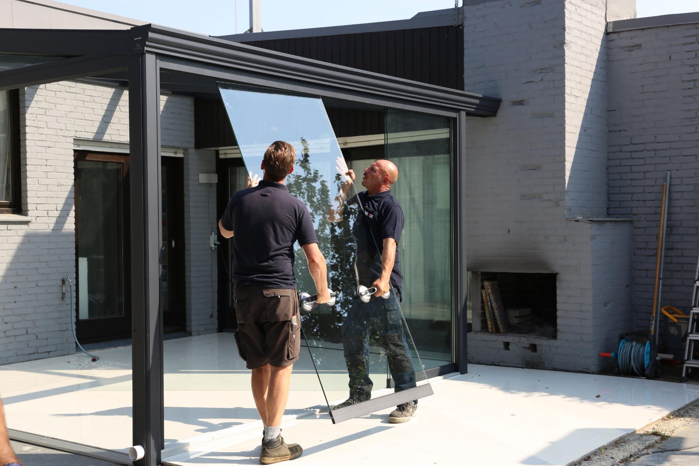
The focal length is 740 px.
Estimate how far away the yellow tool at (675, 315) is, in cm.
641.8
